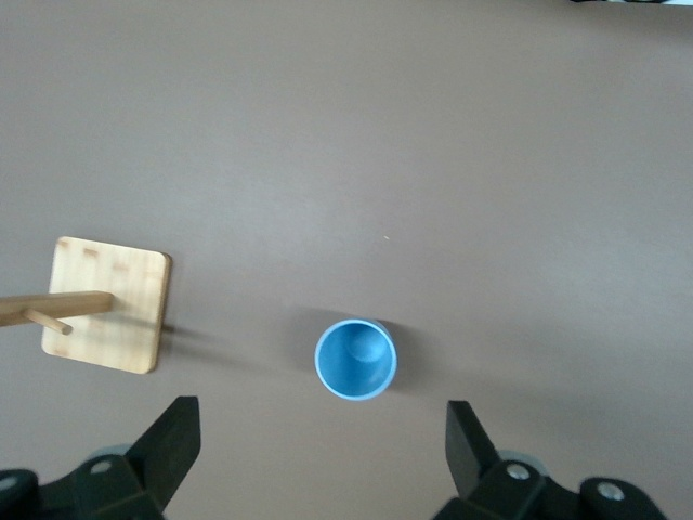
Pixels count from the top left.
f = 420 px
Q1. Say the depth of the light-blue cup.
Options: 506 mm | 49 mm | 107 mm | 232 mm
A1. 506 mm

Q2. how far left-right is the light-blue cup relative to the hand
A2. 15 mm to the right

